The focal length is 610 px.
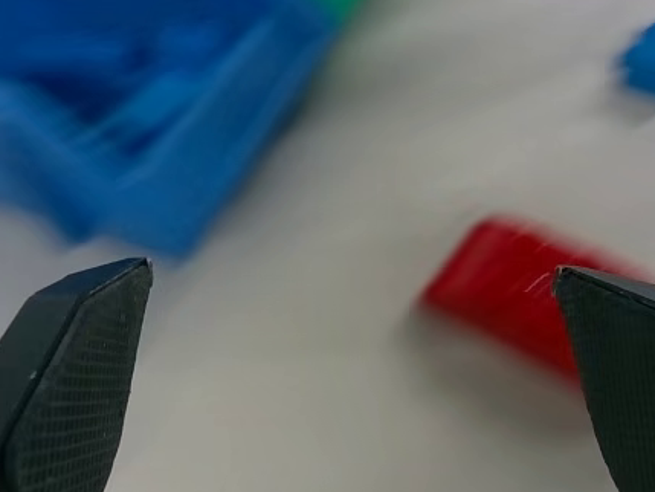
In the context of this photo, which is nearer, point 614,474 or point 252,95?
point 614,474

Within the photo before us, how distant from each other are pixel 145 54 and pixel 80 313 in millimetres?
226

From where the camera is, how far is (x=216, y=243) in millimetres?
220

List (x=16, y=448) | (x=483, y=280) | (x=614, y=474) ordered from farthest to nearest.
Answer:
1. (x=483, y=280)
2. (x=614, y=474)
3. (x=16, y=448)

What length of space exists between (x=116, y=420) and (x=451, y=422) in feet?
0.331

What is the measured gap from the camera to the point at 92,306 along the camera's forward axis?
0.075m

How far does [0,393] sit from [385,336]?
5.16 inches

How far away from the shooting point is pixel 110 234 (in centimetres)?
22.2

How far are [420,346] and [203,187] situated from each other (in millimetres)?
91

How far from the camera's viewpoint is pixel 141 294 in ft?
0.316

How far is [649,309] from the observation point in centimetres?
7.8

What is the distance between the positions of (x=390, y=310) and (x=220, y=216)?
0.079m

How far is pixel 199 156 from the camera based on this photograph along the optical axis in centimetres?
20.2

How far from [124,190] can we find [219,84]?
50 mm

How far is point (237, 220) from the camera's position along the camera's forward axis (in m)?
0.225

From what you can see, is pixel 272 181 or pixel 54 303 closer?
pixel 54 303

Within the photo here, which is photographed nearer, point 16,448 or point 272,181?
point 16,448

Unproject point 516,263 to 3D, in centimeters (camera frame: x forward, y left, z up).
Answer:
(18.0, -5.6, -0.5)

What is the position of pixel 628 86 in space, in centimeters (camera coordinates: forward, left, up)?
(23.0, -11.4, 6.1)

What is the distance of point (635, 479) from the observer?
79 mm

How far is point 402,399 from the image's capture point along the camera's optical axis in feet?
0.550

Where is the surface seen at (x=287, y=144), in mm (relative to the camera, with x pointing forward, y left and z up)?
(244, 16, 41)

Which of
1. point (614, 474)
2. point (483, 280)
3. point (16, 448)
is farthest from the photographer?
point (483, 280)
